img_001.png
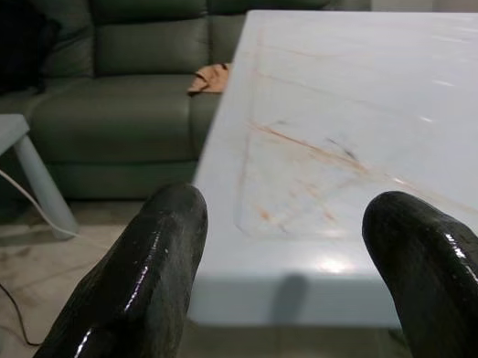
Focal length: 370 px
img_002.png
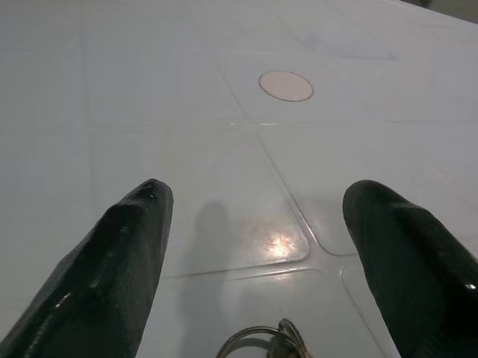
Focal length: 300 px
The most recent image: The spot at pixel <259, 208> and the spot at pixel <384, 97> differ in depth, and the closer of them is the spot at pixel <259, 208>.
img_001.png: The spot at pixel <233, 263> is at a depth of 19.5 cm.
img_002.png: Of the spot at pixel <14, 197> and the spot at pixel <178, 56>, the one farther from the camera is the spot at pixel <178, 56>.
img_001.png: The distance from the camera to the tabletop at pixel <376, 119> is 34.8 cm.
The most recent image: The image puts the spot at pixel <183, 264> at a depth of 14.0 cm.
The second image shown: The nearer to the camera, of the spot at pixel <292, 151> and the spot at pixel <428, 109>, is the spot at pixel <292, 151>.
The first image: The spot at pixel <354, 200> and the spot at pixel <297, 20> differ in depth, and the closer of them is the spot at pixel <354, 200>.
